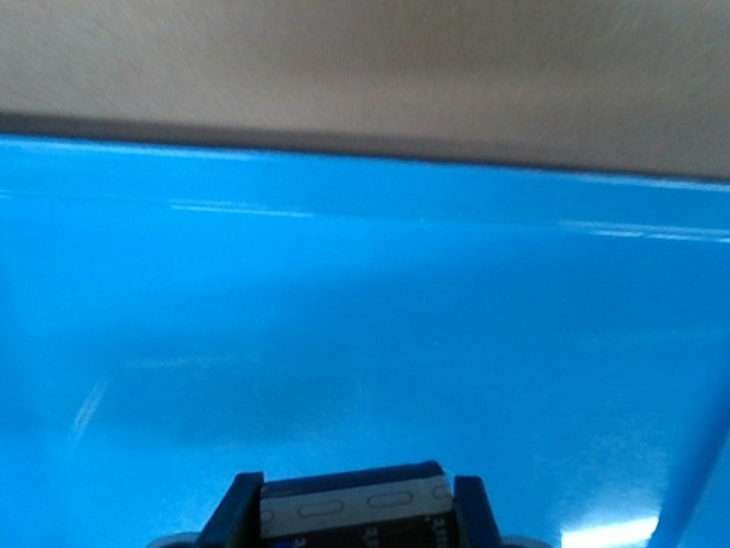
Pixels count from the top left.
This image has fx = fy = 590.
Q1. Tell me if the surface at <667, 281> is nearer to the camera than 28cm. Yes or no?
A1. yes

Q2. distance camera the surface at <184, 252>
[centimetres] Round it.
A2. 19

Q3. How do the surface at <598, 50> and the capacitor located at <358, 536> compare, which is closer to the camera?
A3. capacitor located at <358, 536>

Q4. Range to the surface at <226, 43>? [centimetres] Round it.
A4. 16

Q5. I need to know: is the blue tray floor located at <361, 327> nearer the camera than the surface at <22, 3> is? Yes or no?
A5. no

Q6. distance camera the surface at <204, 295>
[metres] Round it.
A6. 0.19

